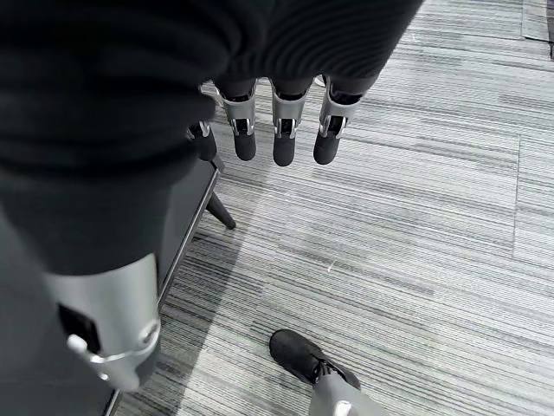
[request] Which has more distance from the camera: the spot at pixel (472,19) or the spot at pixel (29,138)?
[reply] the spot at pixel (472,19)
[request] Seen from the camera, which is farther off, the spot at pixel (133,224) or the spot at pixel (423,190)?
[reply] the spot at pixel (423,190)
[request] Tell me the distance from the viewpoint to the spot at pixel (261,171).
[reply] approx. 71.5 centimetres
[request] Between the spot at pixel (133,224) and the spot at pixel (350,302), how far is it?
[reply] approx. 56.2 centimetres
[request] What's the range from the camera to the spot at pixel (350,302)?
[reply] approx. 56.0 centimetres
